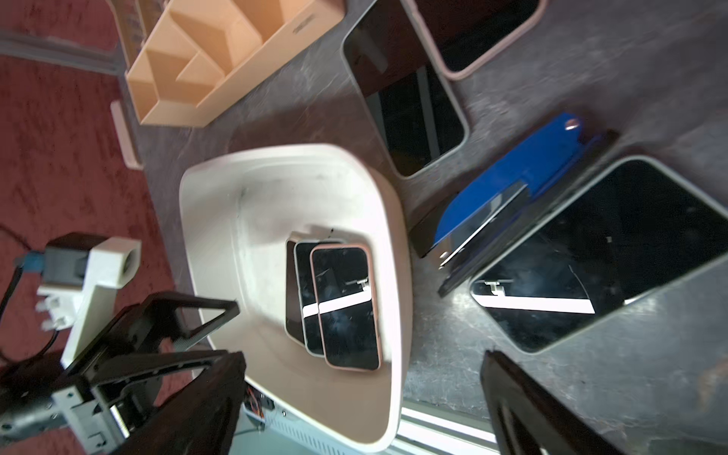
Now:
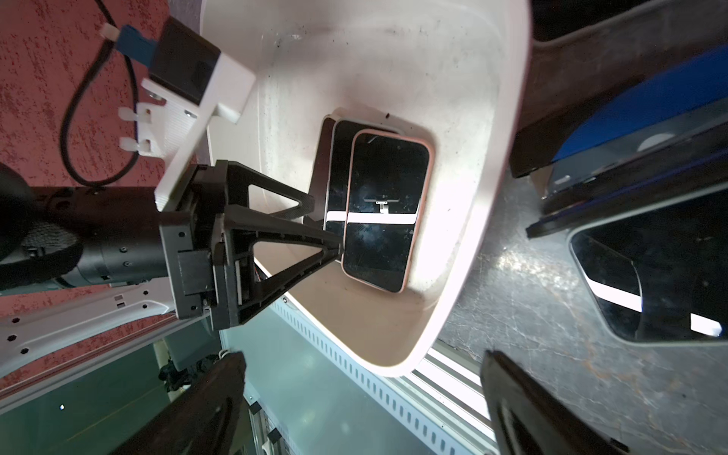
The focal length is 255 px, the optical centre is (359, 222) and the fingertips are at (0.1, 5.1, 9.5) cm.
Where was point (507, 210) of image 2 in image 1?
[429, 278]
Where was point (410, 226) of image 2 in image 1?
[369, 309]
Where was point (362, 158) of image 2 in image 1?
[321, 267]
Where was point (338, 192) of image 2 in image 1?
[308, 296]
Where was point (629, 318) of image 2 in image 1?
[524, 335]
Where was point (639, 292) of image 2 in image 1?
[520, 314]
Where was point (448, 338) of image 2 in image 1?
[429, 396]
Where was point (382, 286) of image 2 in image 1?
[363, 367]
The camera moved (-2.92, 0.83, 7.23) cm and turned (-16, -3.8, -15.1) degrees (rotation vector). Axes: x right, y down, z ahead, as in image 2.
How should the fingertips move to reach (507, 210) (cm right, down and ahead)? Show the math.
Match in image 1: (429, 278)
Lens distortion: small
Corrected for the turn = (429, 278) rotated by (16, 3.8, 15.1) degrees = (437, 225)
Shift in x = 437 - 507 = -70 px
Pixels from centre = 437 - 359 = 78 px
Depth = (focal length * move right - pixels from centre * move ahead) / shift = (255 * (-2.92) - 78 * 7.23) / (-70) = (-744.6 - 563.94) / (-70) = -1308.54 / (-70) = 18.7 cm
Right of the camera = (x - centre x) * depth / focal length = (507 - 359) * 18.7 / 255 = 10.9 cm
Down from the camera = (y - centre y) * depth / focal length = (210 - 222) * 18.7 / 255 = -0.9 cm
Offset = (right, down, depth) - fingertips = (10.9, -0.9, 18.7) - (0.1, 5.1, 9.5) = (10.8, -6.0, 9.2) cm
If I closed now, would that point be between the fingertips? no
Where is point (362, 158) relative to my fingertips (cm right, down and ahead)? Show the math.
Match in image 1: (321, 267)
Lens distortion: small, but non-square pixels can throw off triangulation
Depth by eye ~ 23.6 cm
Right of the camera ~ 0.3 cm
Down from the camera ~ -5.5 cm
Offset = (right, down, depth) - fingertips = (0.3, -5.5, 23.6) - (0.1, 5.1, 9.5) = (0.2, -10.6, 14.1) cm
If I closed now, would that point be between the fingertips? no
